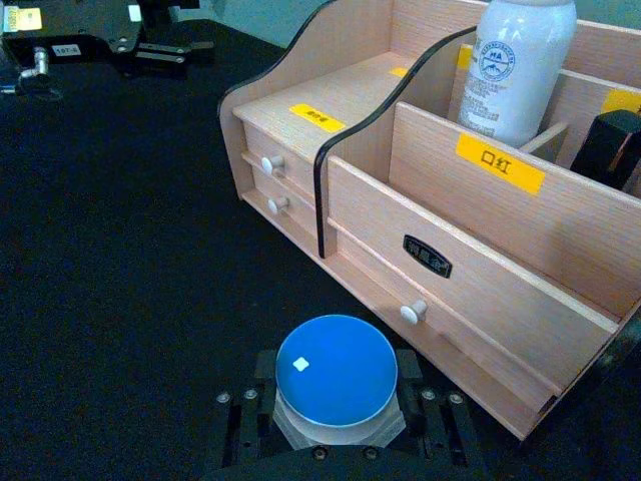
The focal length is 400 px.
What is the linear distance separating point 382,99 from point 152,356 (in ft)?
0.79

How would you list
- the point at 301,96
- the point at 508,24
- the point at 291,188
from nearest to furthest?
the point at 508,24, the point at 291,188, the point at 301,96

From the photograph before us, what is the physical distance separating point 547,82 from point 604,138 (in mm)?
39

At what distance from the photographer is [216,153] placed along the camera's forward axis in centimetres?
41.0

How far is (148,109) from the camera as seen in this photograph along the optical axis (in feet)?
1.60

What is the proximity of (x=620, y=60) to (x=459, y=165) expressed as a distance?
12.0cm

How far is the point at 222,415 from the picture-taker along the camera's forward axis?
0.13 meters

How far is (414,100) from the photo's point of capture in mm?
253

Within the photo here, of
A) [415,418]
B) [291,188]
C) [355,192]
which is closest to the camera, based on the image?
[415,418]

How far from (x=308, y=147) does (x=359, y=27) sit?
0.15m

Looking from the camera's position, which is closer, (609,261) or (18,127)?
(609,261)

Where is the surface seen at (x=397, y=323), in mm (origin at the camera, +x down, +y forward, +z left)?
(51, 246, -49)

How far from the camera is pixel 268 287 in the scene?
0.28 meters

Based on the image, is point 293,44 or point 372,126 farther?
point 293,44

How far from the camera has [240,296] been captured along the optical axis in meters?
0.27

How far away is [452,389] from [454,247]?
94mm

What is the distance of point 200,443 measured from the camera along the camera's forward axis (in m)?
0.20

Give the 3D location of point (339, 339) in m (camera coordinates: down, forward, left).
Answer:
(0.040, 0.161, -0.009)

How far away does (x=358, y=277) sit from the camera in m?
0.27

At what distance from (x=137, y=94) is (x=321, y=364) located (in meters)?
0.50

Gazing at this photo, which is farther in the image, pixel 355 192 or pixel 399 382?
pixel 355 192

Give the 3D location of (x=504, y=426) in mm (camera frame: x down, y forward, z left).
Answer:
(97, 205, -98)

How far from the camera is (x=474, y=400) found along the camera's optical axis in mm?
215
